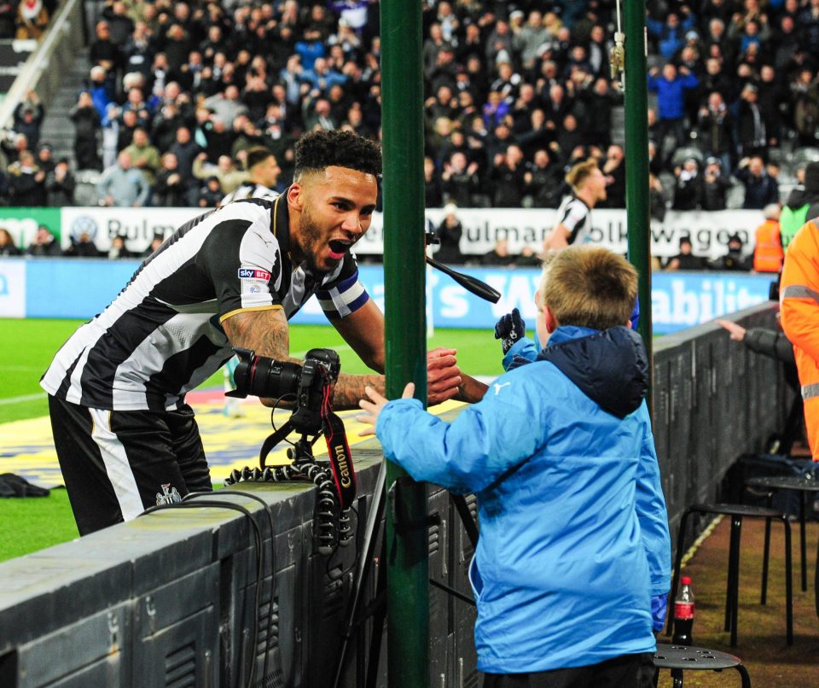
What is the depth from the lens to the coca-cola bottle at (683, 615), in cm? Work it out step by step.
Edge pixels: (685, 576), (681, 644)
Real size across the view ≈ 24.7 cm
Size in the image = √((685 - 681)² + (644 - 576)²) = 68 px
Focal length ≈ 1450 px
Depth = focal length × real size / size in the image = 1450 × 24.7 / 68 = 526.7 cm
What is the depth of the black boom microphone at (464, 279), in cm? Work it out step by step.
Edge pixels: (424, 238), (497, 303)
Real size across the view ≈ 27.3 cm
Size in the image = √((497 - 424)² + (303 - 238)²) = 98 px
Depth = focal length × real size / size in the image = 1450 × 27.3 / 98 = 403.9 cm
